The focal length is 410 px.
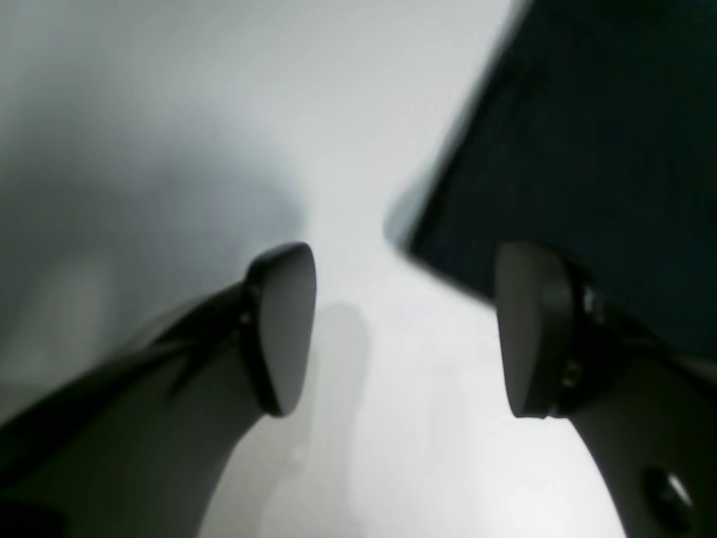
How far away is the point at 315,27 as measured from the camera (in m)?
0.217

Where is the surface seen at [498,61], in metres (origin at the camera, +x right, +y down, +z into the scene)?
(0.081, -0.119, 0.225)

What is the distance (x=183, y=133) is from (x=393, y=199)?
0.326 feet

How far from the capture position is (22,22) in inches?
7.93

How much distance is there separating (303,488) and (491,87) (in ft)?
0.721

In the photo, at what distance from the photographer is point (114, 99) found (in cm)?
19.7

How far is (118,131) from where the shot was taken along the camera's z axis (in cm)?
19.3

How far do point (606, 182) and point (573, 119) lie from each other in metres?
0.042

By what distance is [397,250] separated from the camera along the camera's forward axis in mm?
193

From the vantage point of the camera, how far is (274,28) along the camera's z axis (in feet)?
0.703

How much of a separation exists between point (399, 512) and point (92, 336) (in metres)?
0.142

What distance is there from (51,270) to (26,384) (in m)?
0.044

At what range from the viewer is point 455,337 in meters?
0.186

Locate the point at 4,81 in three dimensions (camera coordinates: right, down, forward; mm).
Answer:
(-151, -80, 194)

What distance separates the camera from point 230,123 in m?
0.199

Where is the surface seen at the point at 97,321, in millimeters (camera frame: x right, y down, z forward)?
(-101, 21, 174)

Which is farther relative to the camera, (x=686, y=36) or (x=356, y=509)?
(x=686, y=36)

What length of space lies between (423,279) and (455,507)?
101 millimetres

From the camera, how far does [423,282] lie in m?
0.190
